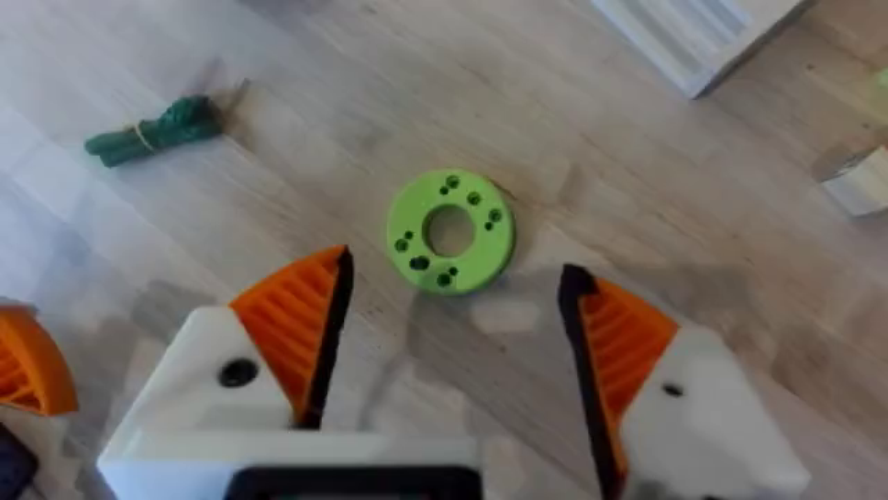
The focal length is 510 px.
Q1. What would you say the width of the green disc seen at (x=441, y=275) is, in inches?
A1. 3.4

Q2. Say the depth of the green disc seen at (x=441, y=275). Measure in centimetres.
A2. 35.2

